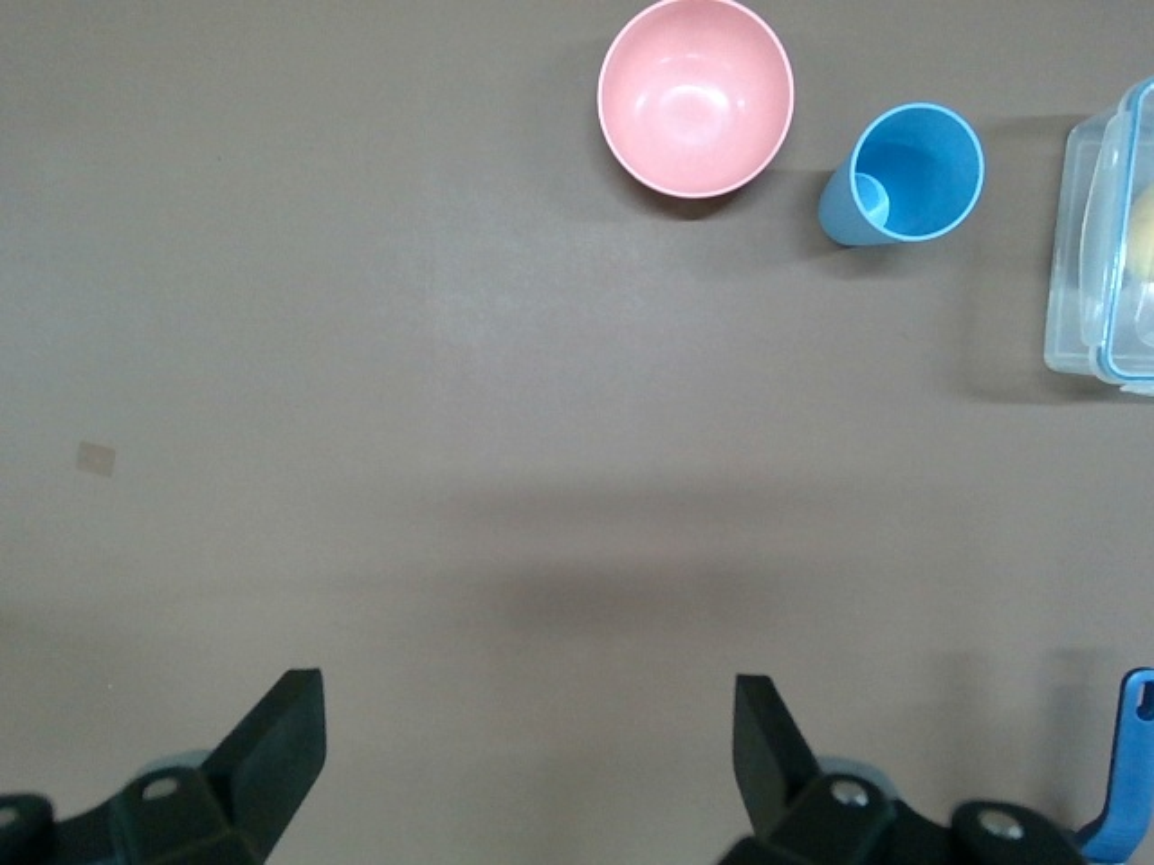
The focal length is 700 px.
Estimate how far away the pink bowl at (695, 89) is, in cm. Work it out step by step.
True span ≈ 13.5 cm
Opposite edges: (599, 99), (792, 99)
Span in the image = 792 - 599 = 193 px
Distance = focal length * true span / span in the image = 700 * 13.5 / 193 = 49.0 cm
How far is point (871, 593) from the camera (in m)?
0.57
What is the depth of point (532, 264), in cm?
54.5
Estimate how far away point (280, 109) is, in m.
0.54
